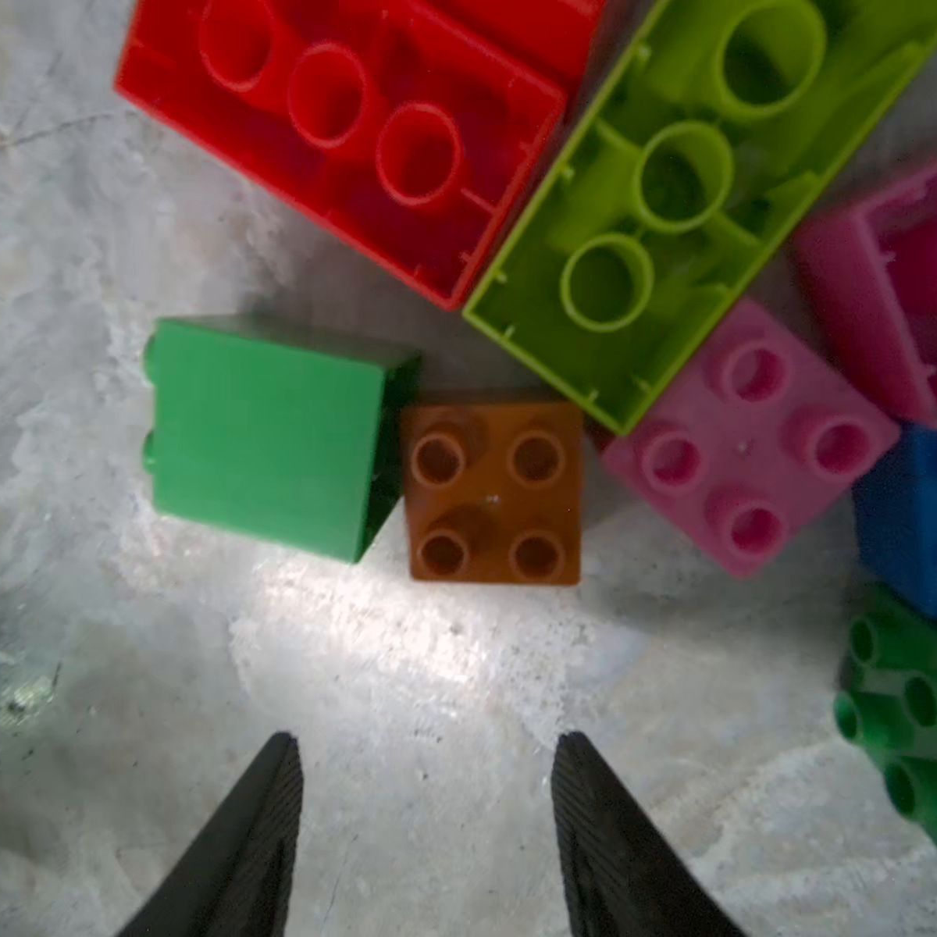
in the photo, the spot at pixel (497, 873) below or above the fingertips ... below
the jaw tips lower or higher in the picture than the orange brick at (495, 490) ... lower
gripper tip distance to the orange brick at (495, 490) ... 1.9 inches
